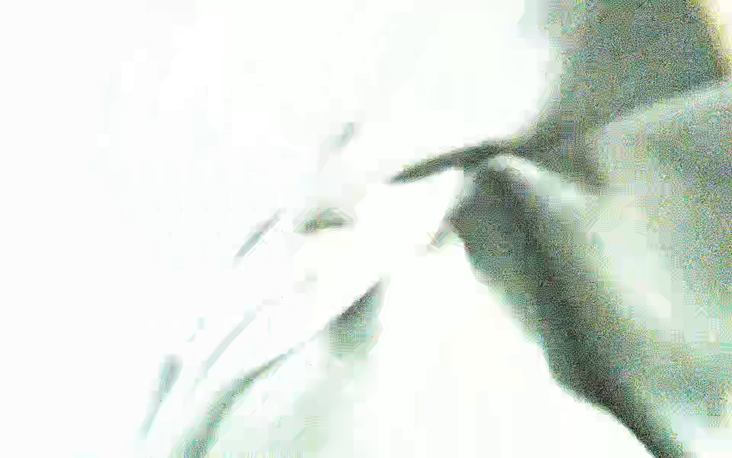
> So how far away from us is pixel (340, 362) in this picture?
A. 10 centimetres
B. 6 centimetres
A
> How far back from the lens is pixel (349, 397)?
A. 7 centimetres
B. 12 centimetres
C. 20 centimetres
A
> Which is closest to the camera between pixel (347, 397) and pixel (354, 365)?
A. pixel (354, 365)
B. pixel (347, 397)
B
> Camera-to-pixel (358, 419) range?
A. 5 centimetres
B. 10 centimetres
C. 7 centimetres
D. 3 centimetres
C
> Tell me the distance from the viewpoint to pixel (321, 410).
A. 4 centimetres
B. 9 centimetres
B
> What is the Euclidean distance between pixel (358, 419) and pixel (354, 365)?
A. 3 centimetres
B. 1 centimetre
A
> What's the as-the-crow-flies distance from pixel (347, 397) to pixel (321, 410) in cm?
2 centimetres
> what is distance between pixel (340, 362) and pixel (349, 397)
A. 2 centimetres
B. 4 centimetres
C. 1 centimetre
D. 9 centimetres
A
